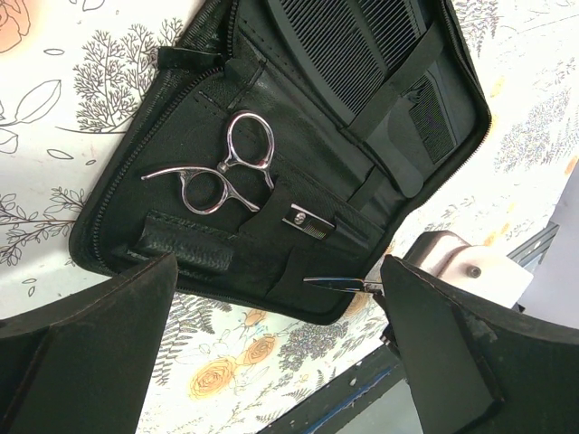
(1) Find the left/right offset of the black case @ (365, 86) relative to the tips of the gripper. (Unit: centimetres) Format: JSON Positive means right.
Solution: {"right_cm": 4.6}
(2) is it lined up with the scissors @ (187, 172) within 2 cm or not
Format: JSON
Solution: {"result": false}
